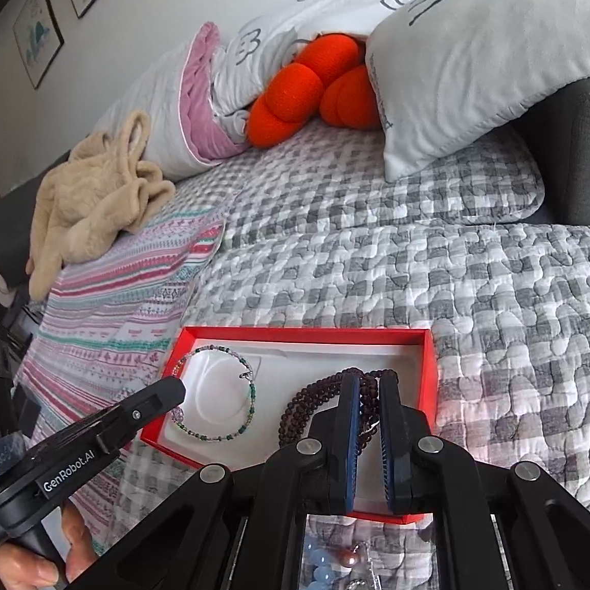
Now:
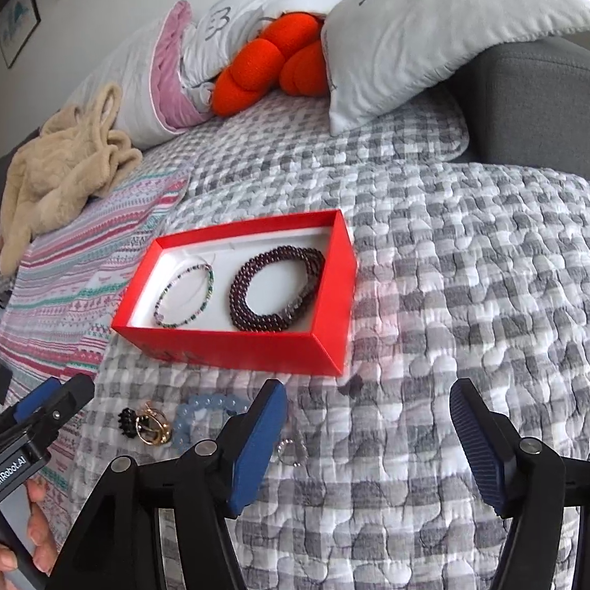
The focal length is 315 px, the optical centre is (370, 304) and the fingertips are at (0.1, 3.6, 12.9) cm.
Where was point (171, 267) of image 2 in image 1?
[205, 360]
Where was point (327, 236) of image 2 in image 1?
[410, 362]
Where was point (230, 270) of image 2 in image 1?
[280, 389]
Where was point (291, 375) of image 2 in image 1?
[362, 520]
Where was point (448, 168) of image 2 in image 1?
[531, 234]
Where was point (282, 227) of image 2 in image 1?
[347, 343]
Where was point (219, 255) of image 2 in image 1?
[266, 360]
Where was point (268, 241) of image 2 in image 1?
[330, 356]
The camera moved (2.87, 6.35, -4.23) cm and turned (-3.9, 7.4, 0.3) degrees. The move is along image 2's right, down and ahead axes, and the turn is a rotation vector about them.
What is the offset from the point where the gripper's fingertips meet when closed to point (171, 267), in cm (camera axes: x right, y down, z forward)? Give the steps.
Same point in image 1: (205, 360)
Lens distortion: too large to triangulate
Depth ≈ 23.5 cm
Right of the camera ≈ -17.5 cm
Down from the camera ≈ -3.2 cm
Offset = (right, down, depth) − fingertips = (-17.5, -3.2, 23.5) − (0.1, 3.6, 12.9) = (-17.6, -6.8, 10.6) cm
Between the fingers? no
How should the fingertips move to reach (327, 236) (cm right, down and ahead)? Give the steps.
Same point in image 1: (410, 362)
Lens distortion: small
Corrected for the turn = (410, 362) rotated by (3.9, -7.4, -0.3) degrees = (369, 340)
Parallax in y = 340 − 236 = 104 px
Pixels from centre = 340 − 304 = 36 px
Depth = (focal length × move down − pixels from centre × move ahead) ÷ parallax = (315 × 6.35 − 36 × (-4.23)) ÷ 104 = (2000.25 − (-152.28)) ÷ 104 = 2152.53 ÷ 104 = 20.7 cm
Right of the camera ≈ -2.9 cm
Down from the camera ≈ -4.6 cm
Offset = (right, down, depth) − fingertips = (-2.9, -4.6, 20.7) − (0.1, 3.6, 12.9) = (-3.0, -8.2, 7.8) cm
Between the fingers? no
